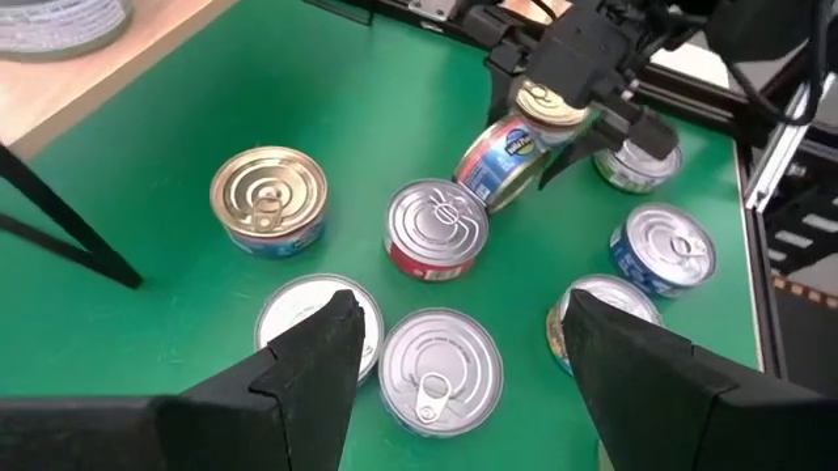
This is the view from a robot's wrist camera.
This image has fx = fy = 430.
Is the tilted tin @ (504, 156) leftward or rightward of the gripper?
right

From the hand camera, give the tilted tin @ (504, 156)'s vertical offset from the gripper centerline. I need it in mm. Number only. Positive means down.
-2

